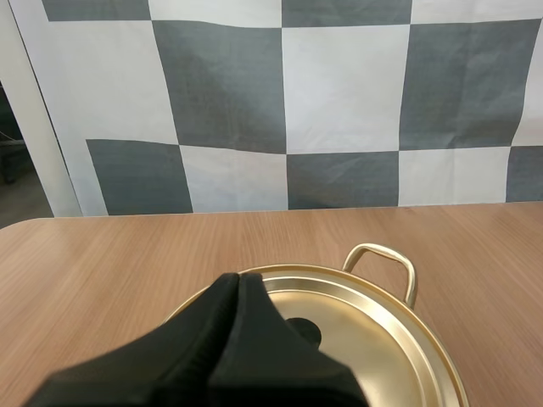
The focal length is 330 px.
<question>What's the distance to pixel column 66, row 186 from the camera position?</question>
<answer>20.6 inches</answer>
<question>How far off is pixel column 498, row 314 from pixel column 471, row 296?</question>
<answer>1.0 inches</answer>
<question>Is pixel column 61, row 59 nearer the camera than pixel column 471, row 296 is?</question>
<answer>No</answer>
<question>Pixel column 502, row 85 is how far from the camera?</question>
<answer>16.6 inches</answer>
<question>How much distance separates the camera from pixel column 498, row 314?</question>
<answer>11.4 inches</answer>
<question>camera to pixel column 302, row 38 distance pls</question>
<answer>16.1 inches</answer>
